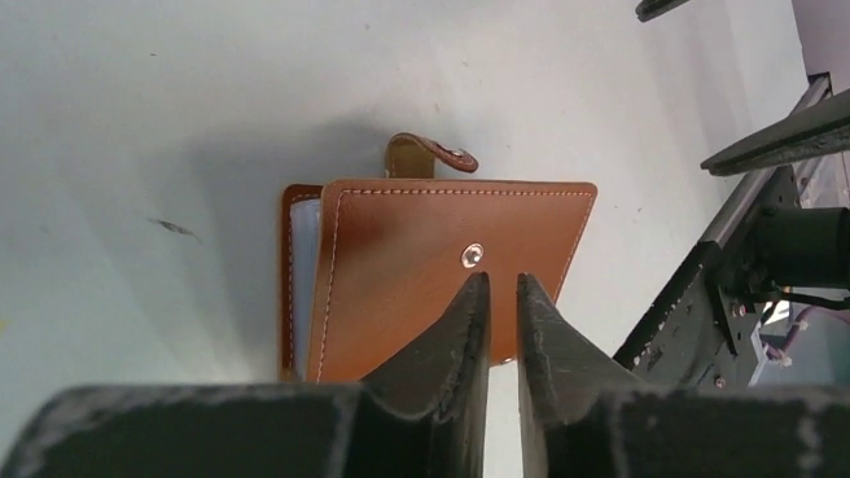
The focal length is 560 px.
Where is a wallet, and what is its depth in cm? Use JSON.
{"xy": [389, 239], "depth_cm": 15.7}
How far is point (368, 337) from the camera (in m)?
0.167
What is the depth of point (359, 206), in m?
0.146
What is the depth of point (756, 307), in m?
0.433
